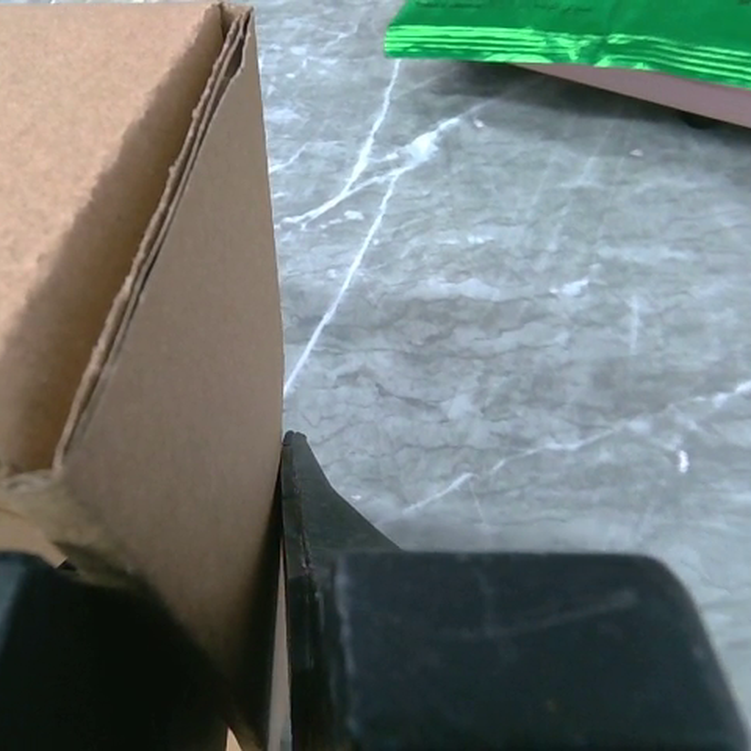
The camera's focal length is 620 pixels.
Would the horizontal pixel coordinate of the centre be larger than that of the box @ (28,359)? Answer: yes
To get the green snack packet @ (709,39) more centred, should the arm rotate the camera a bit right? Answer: yes
